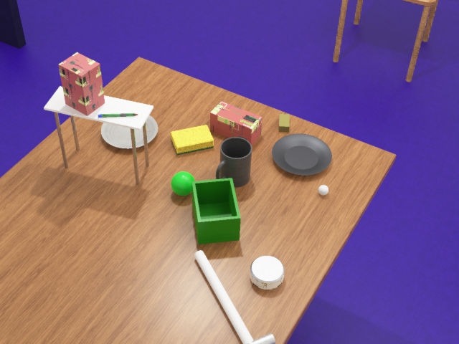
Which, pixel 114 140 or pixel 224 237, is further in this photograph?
pixel 114 140

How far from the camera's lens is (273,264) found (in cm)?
174.2

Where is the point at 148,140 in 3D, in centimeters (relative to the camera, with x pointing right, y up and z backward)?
(-24.0, 9.4, -208.1)

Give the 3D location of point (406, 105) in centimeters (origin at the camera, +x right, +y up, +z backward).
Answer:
(84.6, 31.7, -337.1)

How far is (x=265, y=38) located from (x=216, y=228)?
213.9cm

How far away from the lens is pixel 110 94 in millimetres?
2249

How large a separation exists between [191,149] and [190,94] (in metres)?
0.272

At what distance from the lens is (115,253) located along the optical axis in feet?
5.905

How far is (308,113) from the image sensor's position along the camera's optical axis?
3.313 metres

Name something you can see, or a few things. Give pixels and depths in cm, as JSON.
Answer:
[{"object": "box", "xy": [82, 83], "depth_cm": 175.7}, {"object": "plate", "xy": [301, 154], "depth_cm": 206.9}]

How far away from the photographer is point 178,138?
6.771 feet

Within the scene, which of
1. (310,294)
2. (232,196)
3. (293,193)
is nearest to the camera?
(310,294)

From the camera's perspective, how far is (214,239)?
1.823 meters

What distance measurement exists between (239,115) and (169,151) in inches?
9.22

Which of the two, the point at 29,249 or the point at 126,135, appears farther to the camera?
the point at 126,135

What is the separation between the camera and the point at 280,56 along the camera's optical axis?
11.893 feet

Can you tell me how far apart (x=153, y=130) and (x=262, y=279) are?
63.9 cm

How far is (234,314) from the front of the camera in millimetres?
1648
